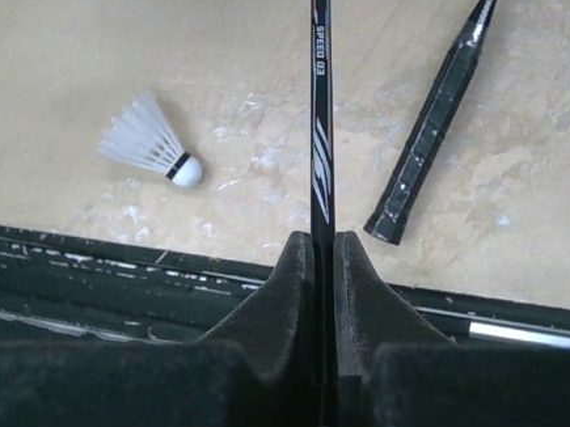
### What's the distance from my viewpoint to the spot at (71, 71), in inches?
19.6 inches

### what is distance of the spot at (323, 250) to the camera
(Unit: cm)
12.9 centimeters

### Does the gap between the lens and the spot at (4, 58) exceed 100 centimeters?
No

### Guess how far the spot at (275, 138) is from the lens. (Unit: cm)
46.2 centimeters

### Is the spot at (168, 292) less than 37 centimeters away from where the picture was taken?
No

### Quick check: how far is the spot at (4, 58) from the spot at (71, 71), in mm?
65 millimeters

